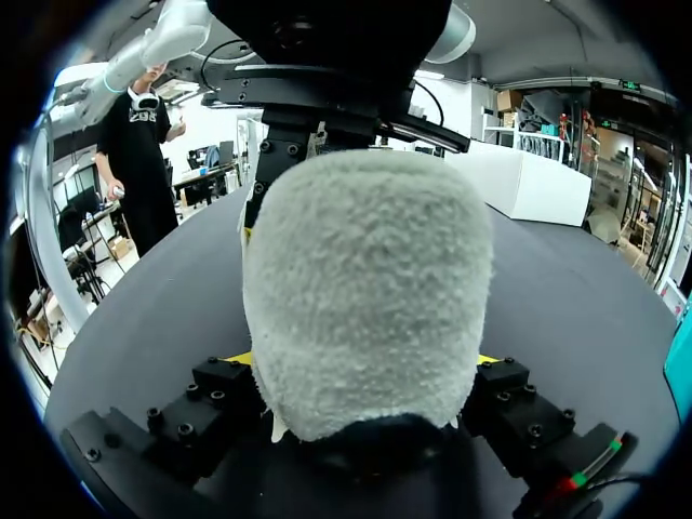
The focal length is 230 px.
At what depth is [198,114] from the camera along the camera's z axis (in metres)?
2.974

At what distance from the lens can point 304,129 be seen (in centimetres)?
8.7

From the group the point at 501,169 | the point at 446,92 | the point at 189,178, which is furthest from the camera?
the point at 446,92

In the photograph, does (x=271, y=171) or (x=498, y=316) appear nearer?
(x=271, y=171)

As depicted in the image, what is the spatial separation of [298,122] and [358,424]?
0.113m

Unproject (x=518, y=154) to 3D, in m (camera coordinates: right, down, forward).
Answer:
(0.295, -0.212, 0.316)

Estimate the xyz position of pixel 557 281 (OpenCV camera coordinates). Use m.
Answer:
(0.236, 0.019, 0.199)

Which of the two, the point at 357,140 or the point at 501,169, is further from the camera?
the point at 501,169

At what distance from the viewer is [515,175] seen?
13.49 inches

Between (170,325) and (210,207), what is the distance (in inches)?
16.88

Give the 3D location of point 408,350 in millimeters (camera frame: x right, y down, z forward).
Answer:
(10, 19, 48)

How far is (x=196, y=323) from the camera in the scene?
0.148 meters

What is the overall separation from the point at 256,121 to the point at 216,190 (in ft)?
5.912

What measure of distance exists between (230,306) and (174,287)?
98 mm

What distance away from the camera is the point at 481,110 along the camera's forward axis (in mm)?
3443

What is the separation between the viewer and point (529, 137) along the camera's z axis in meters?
2.417

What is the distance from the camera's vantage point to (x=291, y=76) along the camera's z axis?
6.9 cm

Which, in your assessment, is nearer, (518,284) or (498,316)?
(498,316)

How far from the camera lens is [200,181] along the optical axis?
135.0cm

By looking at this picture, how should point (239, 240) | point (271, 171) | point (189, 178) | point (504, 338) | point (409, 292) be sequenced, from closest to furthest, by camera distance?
point (409, 292), point (271, 171), point (504, 338), point (239, 240), point (189, 178)

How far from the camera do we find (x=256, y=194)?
9.8 cm

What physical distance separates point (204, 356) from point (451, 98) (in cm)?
507.6

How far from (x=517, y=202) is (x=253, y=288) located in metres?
0.470
